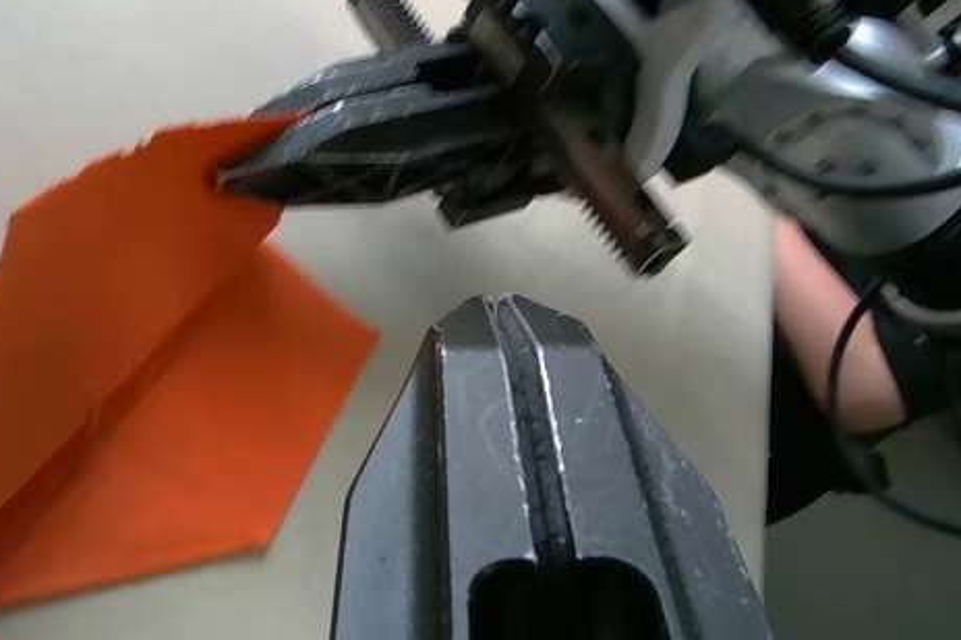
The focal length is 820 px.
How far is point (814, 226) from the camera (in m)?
0.276
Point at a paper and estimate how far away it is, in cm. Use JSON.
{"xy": [112, 415], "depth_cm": 15.2}
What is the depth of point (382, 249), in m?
0.226
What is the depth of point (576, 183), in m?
0.188
